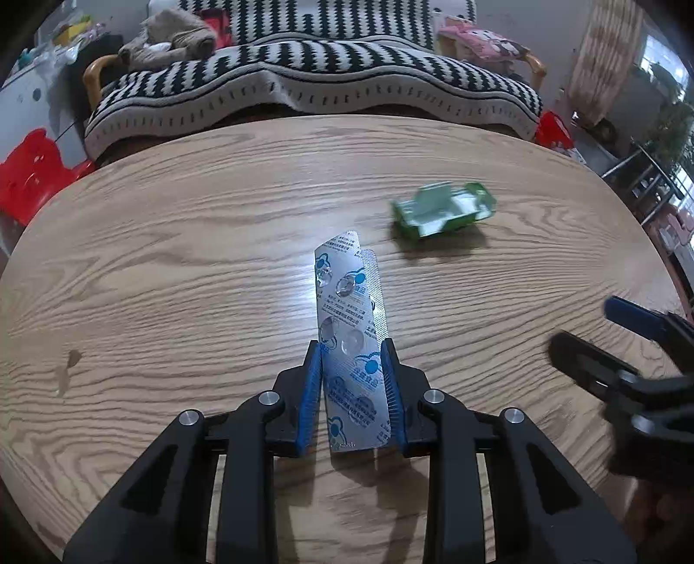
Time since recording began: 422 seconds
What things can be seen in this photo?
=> Blister pack, crumpled green object, table, gripper, sofa, red objects, curtain
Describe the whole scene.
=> A black gripper with blue inner pads holds a silver blister pack over a wooden table, with a crumpled green object lying further back. Behind the table is a sofa with a patterned cover and some items piled on it. Red objects can be seen at the left and right sides of the room.
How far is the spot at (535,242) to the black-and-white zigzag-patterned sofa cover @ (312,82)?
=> 25.9 inches
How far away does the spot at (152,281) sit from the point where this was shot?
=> 5.7 inches
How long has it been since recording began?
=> 422 seconds
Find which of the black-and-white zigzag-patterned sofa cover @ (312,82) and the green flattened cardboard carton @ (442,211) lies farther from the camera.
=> the black-and-white zigzag-patterned sofa cover
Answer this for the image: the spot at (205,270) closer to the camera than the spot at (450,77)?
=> yes
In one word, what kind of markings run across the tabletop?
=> Woodgrain
